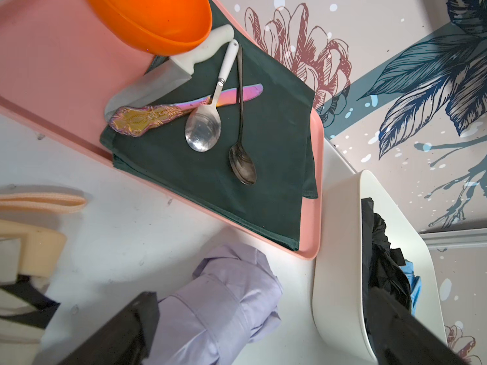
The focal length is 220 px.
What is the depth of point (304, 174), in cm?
35.2
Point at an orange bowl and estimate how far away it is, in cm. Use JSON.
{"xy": [159, 17], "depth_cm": 21.4}
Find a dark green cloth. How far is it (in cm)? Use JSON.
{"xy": [264, 206], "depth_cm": 27.5}
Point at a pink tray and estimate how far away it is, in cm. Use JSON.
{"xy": [42, 63], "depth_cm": 16.1}
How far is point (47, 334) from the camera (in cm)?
13.2
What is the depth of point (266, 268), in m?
0.198
